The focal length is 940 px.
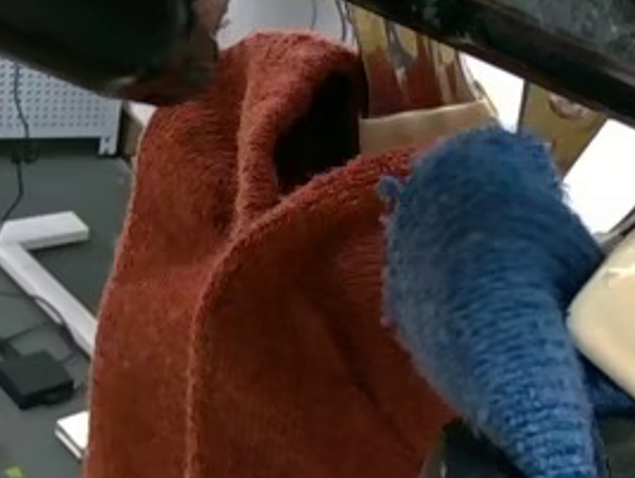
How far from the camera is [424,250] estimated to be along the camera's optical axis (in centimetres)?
8.7

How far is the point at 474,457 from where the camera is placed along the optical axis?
0.238 ft

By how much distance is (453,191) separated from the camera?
87mm

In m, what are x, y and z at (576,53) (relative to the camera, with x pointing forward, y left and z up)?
(0.074, -0.021, 0.015)

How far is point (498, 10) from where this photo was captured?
0.239 ft

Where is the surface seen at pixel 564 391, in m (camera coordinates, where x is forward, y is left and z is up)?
(0.073, -0.020, -0.012)

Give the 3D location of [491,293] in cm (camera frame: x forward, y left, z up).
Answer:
(7.9, -1.5, -0.5)

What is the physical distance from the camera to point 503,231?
83mm

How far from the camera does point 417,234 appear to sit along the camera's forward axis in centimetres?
8.9

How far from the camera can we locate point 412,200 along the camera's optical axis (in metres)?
0.090

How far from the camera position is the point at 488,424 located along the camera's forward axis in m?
0.073

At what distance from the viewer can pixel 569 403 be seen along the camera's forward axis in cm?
7.2
